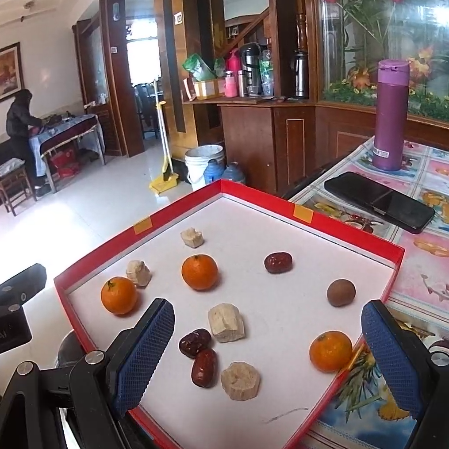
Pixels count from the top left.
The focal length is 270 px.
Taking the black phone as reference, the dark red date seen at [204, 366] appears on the left side in the photo.
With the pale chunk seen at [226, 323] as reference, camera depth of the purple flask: farther.
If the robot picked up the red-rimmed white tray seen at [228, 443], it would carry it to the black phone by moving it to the right in the frame.
